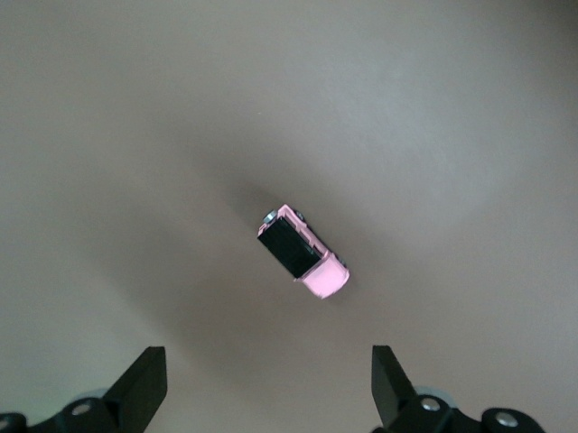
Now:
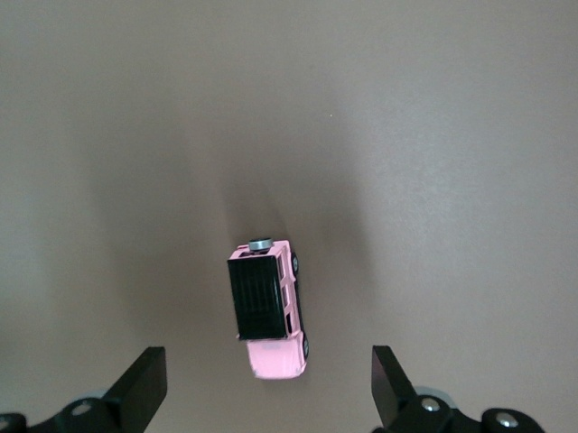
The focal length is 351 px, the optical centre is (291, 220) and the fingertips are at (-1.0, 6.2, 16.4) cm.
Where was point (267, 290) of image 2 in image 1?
[291, 239]
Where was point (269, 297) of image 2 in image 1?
[295, 242]
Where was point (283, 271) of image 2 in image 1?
[293, 222]
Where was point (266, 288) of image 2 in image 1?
[290, 237]
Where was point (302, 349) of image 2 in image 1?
[338, 262]
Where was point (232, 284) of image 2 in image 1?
[270, 250]
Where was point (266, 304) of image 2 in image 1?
[296, 247]
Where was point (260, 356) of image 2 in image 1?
[317, 283]
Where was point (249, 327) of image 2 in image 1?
[296, 268]
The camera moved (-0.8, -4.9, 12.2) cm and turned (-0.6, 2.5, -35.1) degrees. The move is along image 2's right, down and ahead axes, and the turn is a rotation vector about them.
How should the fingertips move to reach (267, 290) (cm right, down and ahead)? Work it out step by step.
Same point in image 1: (291, 239)
Lens distortion: small
With the camera's turn undone = (291, 239) rotated by (0.6, -2.5, 35.1) degrees = (267, 228)
Shift in y = 228 − 290 = -62 px
Pixels from centre = 228 − 220 = 8 px
Depth = (focal length × move down − pixels from centre × move ahead) / shift = (351 × (-4.9) − 8 × 12.2) / (-62) = (-1719.9 − 97.6) / (-62) = -1817.5 / (-62) = 29.3 cm
Right of the camera = (x − centre x) × depth / focal length = (267 − 291) × 29.3 / 351 = -2.0 cm
Down from the camera = (y − centre y) × depth / focal length = (290 − 220) × 29.3 / 351 = 5.8 cm
Offset = (right, down, depth) − fingertips = (-2.0, 5.8, 29.3) − (-1.0, 6.2, 16.4) = (-1.0, -0.4, 12.9) cm
If I closed now, would that point be between the fingertips? no
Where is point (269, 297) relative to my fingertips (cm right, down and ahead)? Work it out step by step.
Same point in image 1: (295, 242)
Lens distortion: small
With the camera's turn undone = (295, 242) rotated by (0.6, -2.5, 35.1) degrees = (268, 232)
Shift in y = 232 − 297 = -65 px
Pixels from centre = 232 − 220 = 12 px
Depth = (focal length × move down − pixels from centre × move ahead) / shift = (351 × (-4.9) − 12 × 12.2) / (-65) = (-1719.9 − 146.4) / (-65) = -1866.3 / (-65) = 28.7 cm
Right of the camera = (x − centre x) × depth / focal length = (269 − 291) × 28.7 / 351 = -1.8 cm
Down from the camera = (y − centre y) × depth / focal length = (297 − 220) × 28.7 / 351 = 6.3 cm
Offset = (right, down, depth) − fingertips = (-1.8, 6.3, 28.7) − (-1.0, 6.2, 16.4) = (-0.8, 0.1, 12.3) cm
If I closed now, would that point be between the fingertips? no
